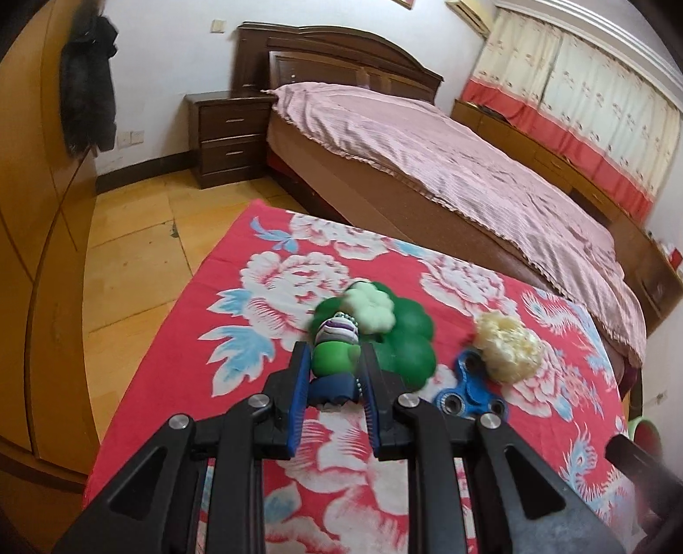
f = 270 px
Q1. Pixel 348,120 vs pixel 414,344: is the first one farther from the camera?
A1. yes

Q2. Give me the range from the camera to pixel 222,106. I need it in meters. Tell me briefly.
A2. It's roughly 1.048 m from the lens.

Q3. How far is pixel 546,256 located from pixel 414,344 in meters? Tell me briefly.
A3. roughly 0.663 m

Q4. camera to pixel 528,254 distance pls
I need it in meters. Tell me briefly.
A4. The depth is 0.598 m.

